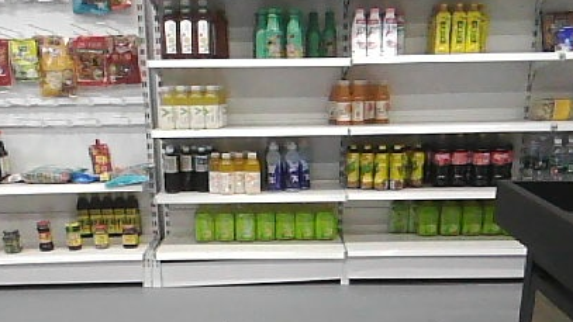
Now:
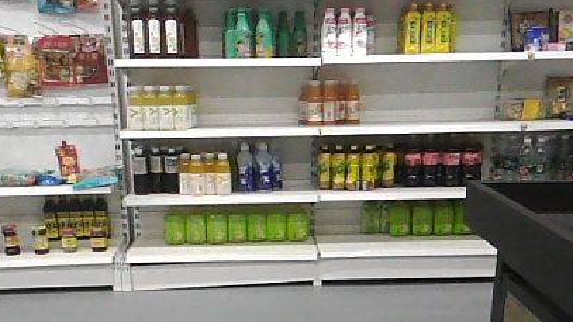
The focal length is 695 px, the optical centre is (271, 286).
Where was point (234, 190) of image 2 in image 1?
[263, 189]
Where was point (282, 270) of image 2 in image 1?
[309, 269]
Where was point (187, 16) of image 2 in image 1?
[219, 17]
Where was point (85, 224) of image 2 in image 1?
[116, 221]
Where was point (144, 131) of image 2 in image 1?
[175, 130]
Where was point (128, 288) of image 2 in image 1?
[158, 285]
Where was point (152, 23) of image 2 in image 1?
[184, 24]
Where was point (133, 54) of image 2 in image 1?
[165, 54]
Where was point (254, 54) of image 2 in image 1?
[284, 54]
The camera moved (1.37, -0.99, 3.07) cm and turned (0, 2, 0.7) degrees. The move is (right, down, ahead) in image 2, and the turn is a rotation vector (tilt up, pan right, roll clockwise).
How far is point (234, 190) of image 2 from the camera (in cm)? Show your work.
In image 1: (263, 189)
Lens distortion: small
Without the rotation = (263, 189) rotated by (0, -2, -0.7) degrees = (238, 189)
Shift in x = 238 - 234 = 4 px, too small to triangulate
Depth by eye ~ 325.0 cm
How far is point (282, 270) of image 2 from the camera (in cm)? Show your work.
In image 1: (309, 269)
Lens distortion: small
Without the rotation = (309, 269) rotated by (0, -2, -0.7) degrees = (284, 269)
Shift in x = 284 - 282 = 2 px, too small to triangulate
Depth by eye ~ 321.4 cm
